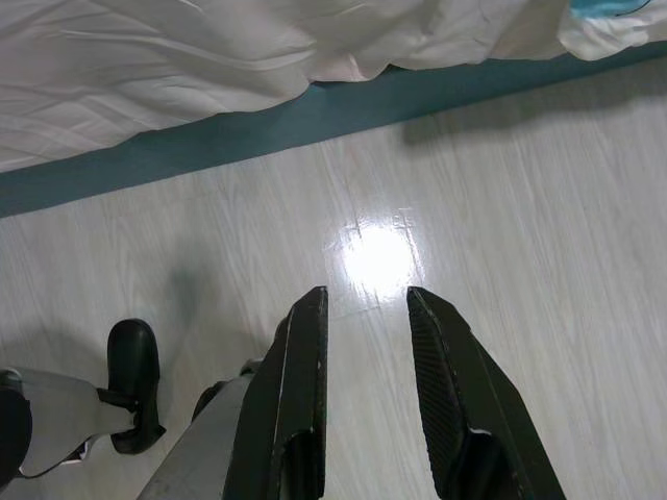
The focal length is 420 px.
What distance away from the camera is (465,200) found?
661 mm

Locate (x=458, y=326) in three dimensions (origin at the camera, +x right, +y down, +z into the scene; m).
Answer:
(0.026, 0.018, 0.088)

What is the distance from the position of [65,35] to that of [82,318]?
0.460 meters

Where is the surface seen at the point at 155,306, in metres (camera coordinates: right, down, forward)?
(-0.269, 0.095, 0.625)

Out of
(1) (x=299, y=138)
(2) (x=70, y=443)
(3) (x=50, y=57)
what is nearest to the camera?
(3) (x=50, y=57)

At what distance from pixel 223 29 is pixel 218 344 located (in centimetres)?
45.2

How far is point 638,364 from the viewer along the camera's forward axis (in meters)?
0.663

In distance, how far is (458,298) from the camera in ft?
2.147

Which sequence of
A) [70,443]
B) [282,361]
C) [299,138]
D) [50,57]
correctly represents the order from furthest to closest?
1. [299,138]
2. [70,443]
3. [50,57]
4. [282,361]

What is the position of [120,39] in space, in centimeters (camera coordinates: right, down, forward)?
(-15.4, -14.8, 29.9)

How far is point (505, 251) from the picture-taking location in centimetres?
65.8

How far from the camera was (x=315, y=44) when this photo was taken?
36.4 cm

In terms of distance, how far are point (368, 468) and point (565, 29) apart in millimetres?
610

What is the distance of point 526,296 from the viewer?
65.6cm

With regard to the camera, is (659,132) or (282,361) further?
(659,132)

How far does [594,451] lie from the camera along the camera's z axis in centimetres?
65.2

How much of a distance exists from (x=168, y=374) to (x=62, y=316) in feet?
0.591

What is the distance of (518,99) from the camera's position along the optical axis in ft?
2.233

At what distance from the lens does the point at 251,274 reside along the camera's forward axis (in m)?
0.633

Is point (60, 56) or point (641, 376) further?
point (641, 376)

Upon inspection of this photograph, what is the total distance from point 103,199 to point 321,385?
661 mm

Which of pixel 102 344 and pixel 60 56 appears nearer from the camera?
pixel 60 56

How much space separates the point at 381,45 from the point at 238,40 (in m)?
0.130
